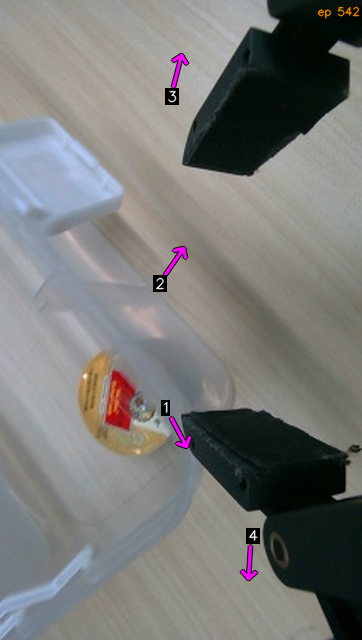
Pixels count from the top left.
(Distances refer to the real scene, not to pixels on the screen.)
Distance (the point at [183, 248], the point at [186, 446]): 12.7 centimetres.
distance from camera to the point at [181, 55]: 20.8 centimetres.
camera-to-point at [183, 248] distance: 21.3 centimetres.
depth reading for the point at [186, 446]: 20.6 centimetres.
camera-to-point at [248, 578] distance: 20.9 centimetres.
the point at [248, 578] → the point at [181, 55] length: 33.9 centimetres.
